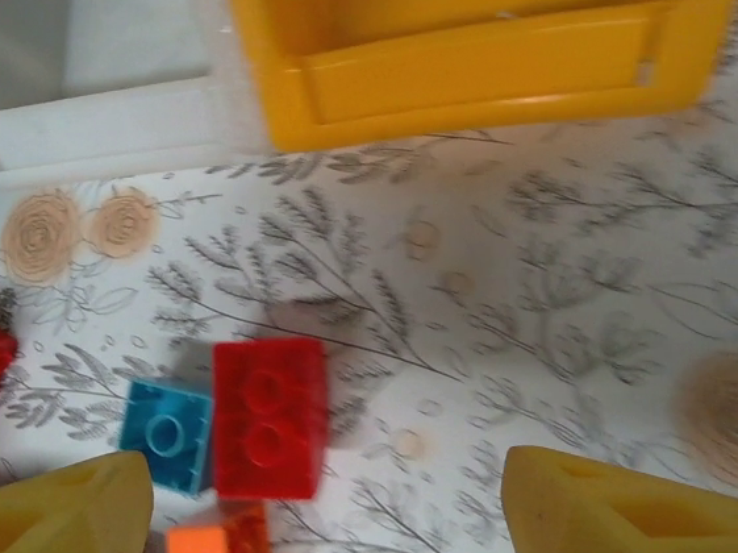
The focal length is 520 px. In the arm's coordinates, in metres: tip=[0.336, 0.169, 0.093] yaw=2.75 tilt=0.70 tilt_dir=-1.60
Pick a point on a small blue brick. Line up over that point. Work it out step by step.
Small blue brick: pixel (166, 416)
Where the gripper would land: (393, 433)
Offset right in the picture ≈ -0.070 m
Offset up in the picture ≈ 0.007 m
Picture right, in the arm's axes = (cos(yaw), sin(yaw)) = (cos(2.75), sin(2.75)) = (-0.924, 0.382)
Picture up, in the arm's axes = (-sin(yaw), cos(yaw)) = (-0.382, -0.924)
Move = offset right × picture right + offset up × picture up = -0.070 × (-0.924, 0.382) + 0.007 × (-0.382, -0.924) = (0.062, -0.033) m
Goal = tip + move = (0.336, 0.169) + (0.062, -0.033) = (0.398, 0.136) m
Distance to move = √(0.062² + (-0.033)²) = 0.070 m
Lined up before moving (within 0.02 m)? 0.070 ≥ 0.02, so no
